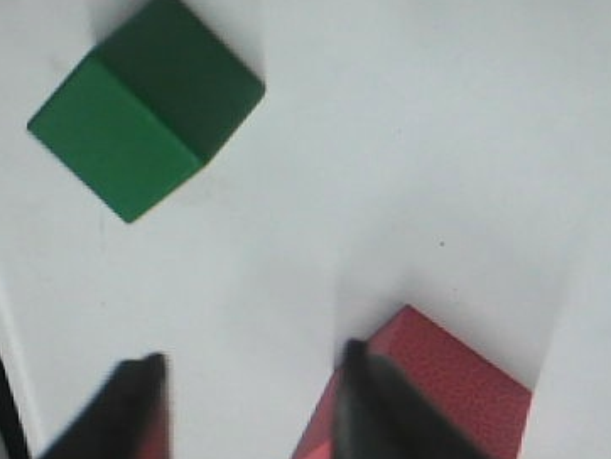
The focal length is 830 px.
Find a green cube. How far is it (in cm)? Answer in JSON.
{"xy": [154, 100], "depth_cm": 24.3}
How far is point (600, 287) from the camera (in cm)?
27.3
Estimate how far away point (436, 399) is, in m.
0.294
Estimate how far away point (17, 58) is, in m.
0.327
